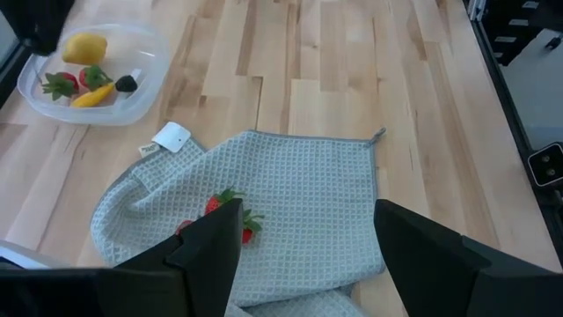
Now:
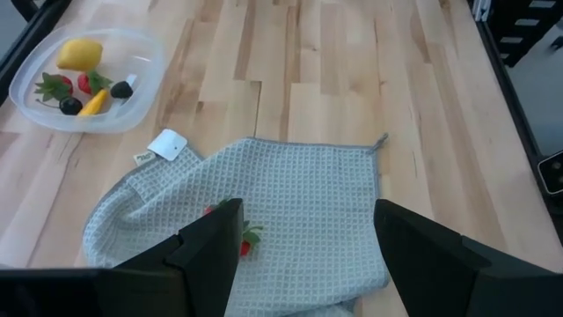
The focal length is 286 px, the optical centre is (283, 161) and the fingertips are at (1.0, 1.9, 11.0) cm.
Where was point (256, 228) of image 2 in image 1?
[257, 217]
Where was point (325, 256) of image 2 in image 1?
[324, 244]
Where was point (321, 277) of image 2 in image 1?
[320, 264]
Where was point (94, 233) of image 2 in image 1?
[102, 221]
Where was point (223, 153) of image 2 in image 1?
[225, 145]
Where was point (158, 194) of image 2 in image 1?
[163, 184]
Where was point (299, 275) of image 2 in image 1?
[299, 261]
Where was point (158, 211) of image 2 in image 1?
[163, 201]
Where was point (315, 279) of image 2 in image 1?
[314, 265]
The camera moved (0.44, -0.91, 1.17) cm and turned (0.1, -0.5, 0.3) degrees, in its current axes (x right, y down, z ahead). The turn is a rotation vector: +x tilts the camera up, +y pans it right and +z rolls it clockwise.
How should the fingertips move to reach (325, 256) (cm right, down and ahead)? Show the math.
Same point in image 1: (324, 244)
Lens distortion: small
Corrected for the turn = (324, 244) rotated by (-0.1, 0.5, -0.3) degrees = (327, 244)
Shift in y = 244 - 256 = -12 px
Pixels from centre = 244 - 161 = 83 px
Depth = (focal length · move down - pixels from centre · move ahead) / shift = (286 · (-0.91) - 83 · 1.17) / (-12) = (-260.26 - 97.11) / (-12) = -357.37 / (-12) = 29.8 cm
Right of the camera = (x - centre x) · depth / focal length = (325 - 283) · 29.8 / 286 = 4.4 cm
Down from the camera = (y - centre y) · depth / focal length = (256 - 161) · 29.8 / 286 = 9.9 cm
From the fingertips = (right, down, depth) - fingertips = (4.4, 9.9, 29.8) - (1.0, 1.9, 11.0) = (3.4, 8.0, 18.8) cm
Would the fingertips close on that exact spot? no
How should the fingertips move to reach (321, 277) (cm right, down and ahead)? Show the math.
Same point in image 1: (320, 264)
Lens distortion: small
Corrected for the turn = (320, 264) rotated by (-0.1, 0.5, -0.3) degrees = (323, 264)
Shift in y = 264 - 277 = -13 px
Pixels from centre = 264 - 161 = 103 px
Depth = (focal length · move down - pixels from centre · move ahead) / shift = (286 · (-0.91) - 103 · 1.17) / (-13) = (-260.26 - 120.51) / (-13) = -380.77 / (-13) = 29.3 cm
Right of the camera = (x - centre x) · depth / focal length = (321 - 283) · 29.3 / 286 = 3.9 cm
Down from the camera = (y - centre y) · depth / focal length = (277 - 161) · 29.3 / 286 = 11.9 cm
From the fingertips = (right, down, depth) - fingertips = (3.9, 11.9, 29.3) - (1.0, 1.9, 11.0) = (2.9, 10.0, 18.3) cm
Would the fingertips close on that exact spot? no
